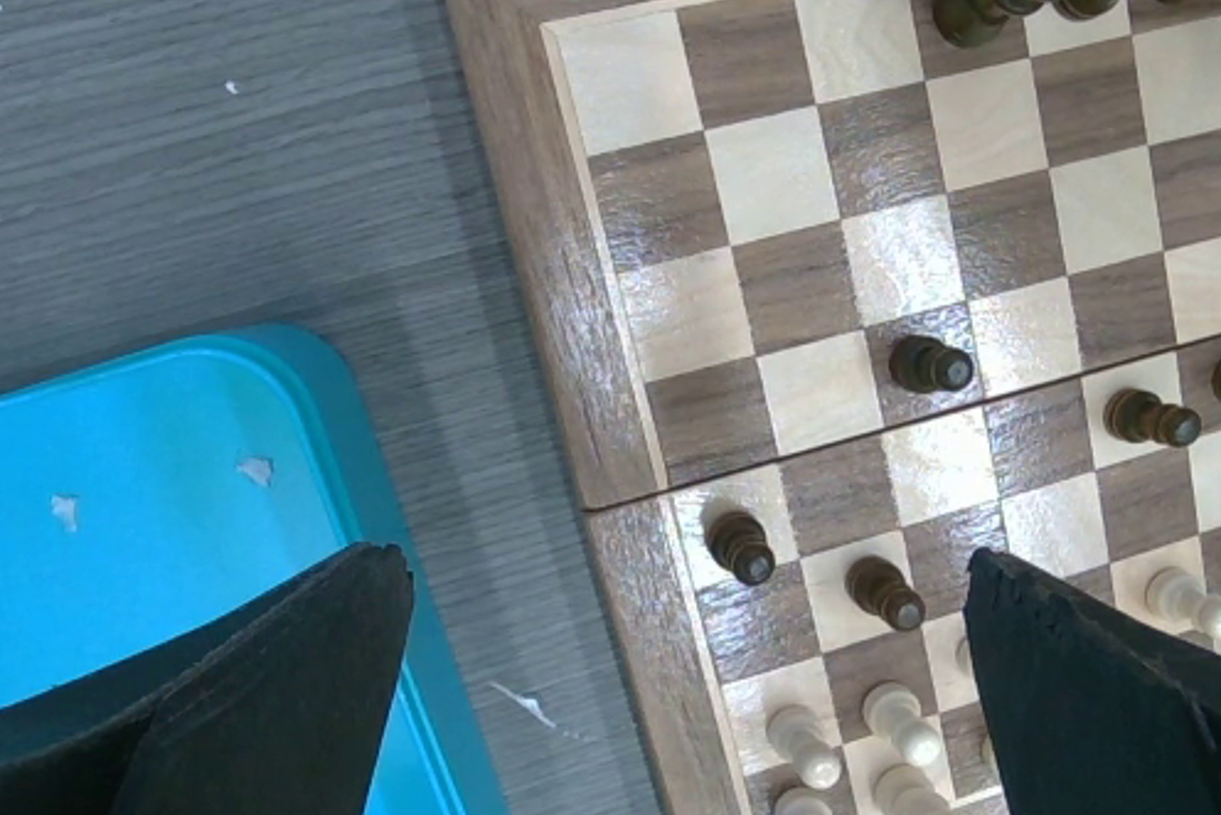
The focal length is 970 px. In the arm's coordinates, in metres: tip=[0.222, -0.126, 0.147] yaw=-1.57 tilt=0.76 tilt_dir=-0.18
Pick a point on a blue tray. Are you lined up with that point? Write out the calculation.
Blue tray: pixel (104, 510)
Going straight down, the gripper lands at: (618, 463)
Gap right in the picture ~ -0.135 m
Gap up in the picture ~ -0.013 m
Picture right, in the arm's axes = (cos(yaw), sin(yaw)) = (cos(-1.57), sin(-1.57)) = (0.001, -1.000)
Picture up, in the arm's axes = (-sin(yaw), cos(yaw)) = (1.000, 0.001)
Move = gap right * picture right + gap up * picture up = -0.135 * (0.001, -1.000) + (-0.013) * (1.000, 0.001) = (-0.013, 0.135) m
New position = tip + move = (0.222, -0.126) + (-0.013, 0.135) = (0.209, 0.009) m
Length of the move = sqrt((-0.013)**2 + 0.135**2) = 0.136 m
Lined up (within 0.02 m)? 0.136 >= 0.02, so no
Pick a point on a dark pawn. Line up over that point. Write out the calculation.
Dark pawn: pixel (877, 584)
Going straight down, the gripper lands at: (618, 463)
Gap right in the picture ~ 0.071 m
Gap up in the picture ~ -0.035 m
Picture right, in the arm's axes = (cos(yaw), sin(yaw)) = (cos(-1.57), sin(-1.57)) = (0.001, -1.000)
Picture up, in the arm's axes = (-sin(yaw), cos(yaw)) = (1.000, 0.001)
Move = gap right * picture right + gap up * picture up = 0.071 * (0.001, -1.000) + (-0.035) * (1.000, 0.001) = (-0.035, -0.071) m
New position = tip + move = (0.222, -0.126) + (-0.035, -0.071) = (0.187, -0.197) m
Length of the move = sqrt((-0.035)**2 + (-0.071)**2) = 0.079 m
Lined up before moving (within 0.02 m)? 0.079 >= 0.02, so no
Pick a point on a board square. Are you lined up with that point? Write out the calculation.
Board square: pixel (744, 38)
Going straight down, the gripper lands at: (618, 463)
Gap right in the picture ~ 0.032 m
Gap up in the picture ~ 0.108 m
Picture right, in the arm's axes = (cos(yaw), sin(yaw)) = (cos(-1.57), sin(-1.57)) = (0.001, -1.000)
Picture up, in the arm's axes = (-sin(yaw), cos(yaw)) = (1.000, 0.001)
Move = gap right * picture right + gap up * picture up = 0.032 * (0.001, -1.000) + 0.108 * (1.000, 0.001) = (0.108, -0.032) m
New position = tip + move = (0.222, -0.126) + (0.108, -0.032) = (0.330, -0.158) m
Length of the move = sqrt(0.108**2 + (-0.032)**2) = 0.113 m
Lined up (within 0.02 m)? 0.113 >= 0.02, so no
